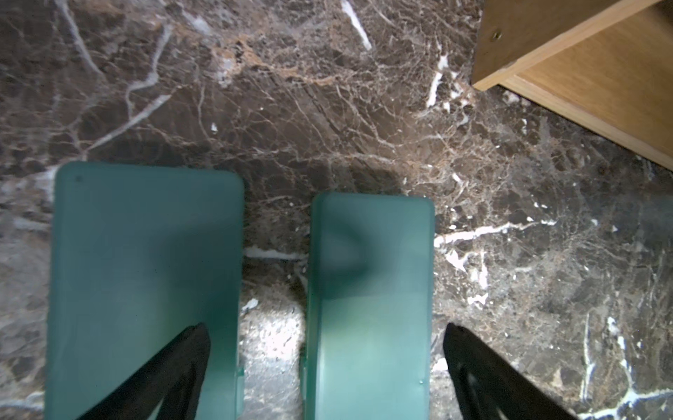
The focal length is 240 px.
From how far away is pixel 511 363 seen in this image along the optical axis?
181mm

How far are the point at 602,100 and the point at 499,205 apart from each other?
111mm

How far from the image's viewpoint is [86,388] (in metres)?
0.090

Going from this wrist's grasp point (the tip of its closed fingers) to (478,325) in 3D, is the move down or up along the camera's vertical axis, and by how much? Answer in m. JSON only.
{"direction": "down", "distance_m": 0.033}

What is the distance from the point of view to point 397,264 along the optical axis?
12.7 centimetres

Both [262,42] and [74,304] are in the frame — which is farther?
[262,42]

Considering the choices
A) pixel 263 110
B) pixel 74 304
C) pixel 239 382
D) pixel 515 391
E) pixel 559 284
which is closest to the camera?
pixel 515 391

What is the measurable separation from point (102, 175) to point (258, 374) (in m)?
0.118

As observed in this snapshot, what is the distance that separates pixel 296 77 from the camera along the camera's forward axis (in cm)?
14.1

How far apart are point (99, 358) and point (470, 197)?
218 millimetres

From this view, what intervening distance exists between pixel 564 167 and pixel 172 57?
29.6 centimetres

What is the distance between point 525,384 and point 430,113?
147 millimetres

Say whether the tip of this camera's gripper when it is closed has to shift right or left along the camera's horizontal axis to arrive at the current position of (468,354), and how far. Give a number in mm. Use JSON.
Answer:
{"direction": "right", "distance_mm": 48}

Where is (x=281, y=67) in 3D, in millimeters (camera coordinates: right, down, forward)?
(-29, -76, 139)

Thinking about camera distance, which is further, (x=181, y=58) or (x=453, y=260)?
(x=453, y=260)

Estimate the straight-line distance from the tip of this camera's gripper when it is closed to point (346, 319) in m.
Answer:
0.026

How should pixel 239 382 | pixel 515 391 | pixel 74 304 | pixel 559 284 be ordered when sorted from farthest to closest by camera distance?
pixel 559 284 → pixel 239 382 → pixel 74 304 → pixel 515 391

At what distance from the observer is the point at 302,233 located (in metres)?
0.140

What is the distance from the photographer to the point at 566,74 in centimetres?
17.3

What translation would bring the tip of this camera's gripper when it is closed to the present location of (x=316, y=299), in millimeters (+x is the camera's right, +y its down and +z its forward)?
(-8, -5, 24)

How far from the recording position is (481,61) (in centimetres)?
17.0

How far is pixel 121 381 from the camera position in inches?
3.65

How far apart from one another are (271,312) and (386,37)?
0.585 ft

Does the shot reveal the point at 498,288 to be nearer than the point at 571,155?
Yes

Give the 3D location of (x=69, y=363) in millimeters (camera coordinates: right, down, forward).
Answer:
(-99, 56, 89)

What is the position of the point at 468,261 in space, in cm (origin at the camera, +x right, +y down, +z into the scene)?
(9.9, 3.9, 17.1)

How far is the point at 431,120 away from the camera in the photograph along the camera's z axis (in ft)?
0.544
